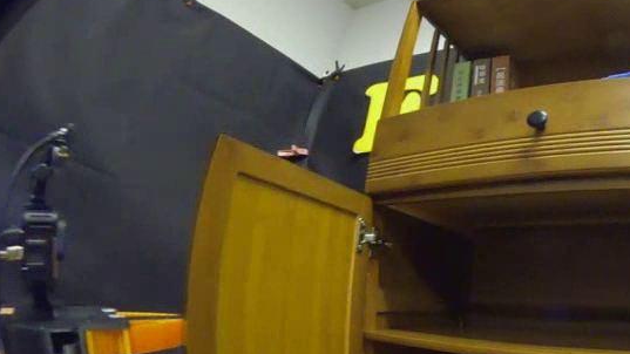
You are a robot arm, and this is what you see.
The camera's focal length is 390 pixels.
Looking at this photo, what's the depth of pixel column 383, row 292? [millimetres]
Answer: 553 millimetres.
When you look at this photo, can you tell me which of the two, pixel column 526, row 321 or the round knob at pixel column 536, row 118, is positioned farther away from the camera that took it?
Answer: Pixel column 526, row 321.
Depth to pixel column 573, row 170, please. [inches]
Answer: 13.6 inches.
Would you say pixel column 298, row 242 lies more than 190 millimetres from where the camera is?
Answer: Yes.
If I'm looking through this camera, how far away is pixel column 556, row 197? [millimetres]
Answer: 386 millimetres.
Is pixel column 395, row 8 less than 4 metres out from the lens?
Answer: Yes.
